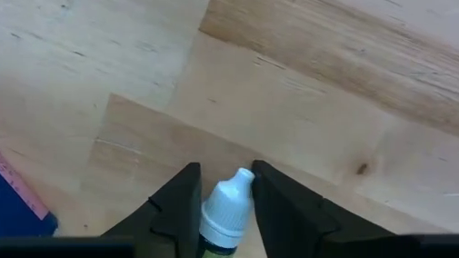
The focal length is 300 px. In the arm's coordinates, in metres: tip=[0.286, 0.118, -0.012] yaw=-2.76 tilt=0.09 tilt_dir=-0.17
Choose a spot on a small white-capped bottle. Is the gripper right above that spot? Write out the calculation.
Small white-capped bottle: at (224, 213)
Spot straight below the gripper: (233, 177)
Offset right in the picture ≈ -0.003 m
Offset up in the picture ≈ -0.004 m
Picture right, in the arm's axes = (cos(yaw), sin(yaw)) = (cos(-2.76), sin(-2.76)) = (-0.928, -0.372)
Picture up, in the arm's axes = (-sin(yaw), cos(yaw)) = (0.372, -0.928)
Move = offset right * picture right + offset up * picture up = -0.003 * (-0.928, -0.372) + (-0.004) * (0.372, -0.928) = (0.001, 0.005) m
Target = tip + move = (0.286, 0.118) + (0.001, 0.005) = (0.287, 0.123) m
Distance to move = sqrt(0.001^2 + 0.005^2) = 0.005 m
Lined up (within 0.02 m)? 0.005 < 0.02, so yes
